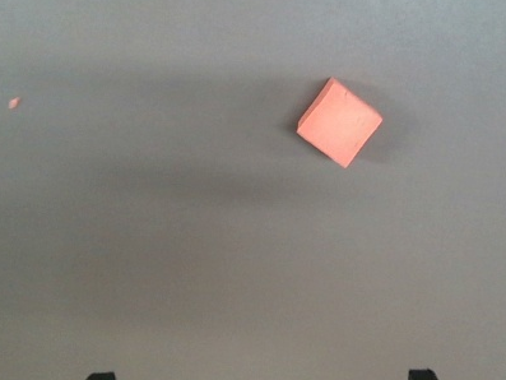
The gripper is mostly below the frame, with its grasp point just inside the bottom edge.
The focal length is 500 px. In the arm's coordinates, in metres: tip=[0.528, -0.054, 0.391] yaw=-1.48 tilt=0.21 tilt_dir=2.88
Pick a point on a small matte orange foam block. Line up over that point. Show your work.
Small matte orange foam block: pixel (339, 121)
Where the gripper would land: (309, 140)
Offset right in the picture ≈ 0.032 m
Offset up in the picture ≈ 0.027 m
Picture right, in the arm's axes = (cos(yaw), sin(yaw)) = (cos(-1.48), sin(-1.48)) = (0.091, -0.996)
Picture up, in the arm's axes = (-sin(yaw), cos(yaw)) = (0.996, 0.091)
Move = offset right × picture right + offset up × picture up = 0.032 × (0.091, -0.996) + 0.027 × (0.996, 0.091) = (0.030, -0.029) m
Target = tip + move = (0.528, -0.054) + (0.030, -0.029) = (0.558, -0.083) m
Distance to move = √(0.030² + (-0.029)²) = 0.042 m
Already lined up (within 0.02 m)? 0.042 ≥ 0.02, so no
